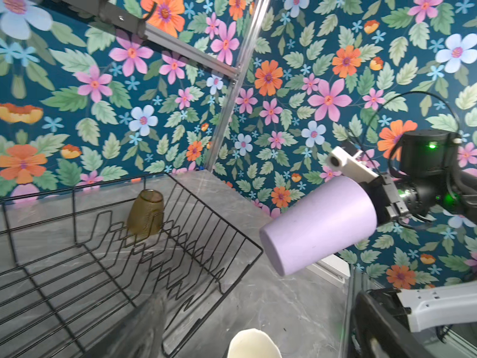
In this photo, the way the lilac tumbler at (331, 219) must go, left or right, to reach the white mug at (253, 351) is left.
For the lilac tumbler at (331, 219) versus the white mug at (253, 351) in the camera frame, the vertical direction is up.
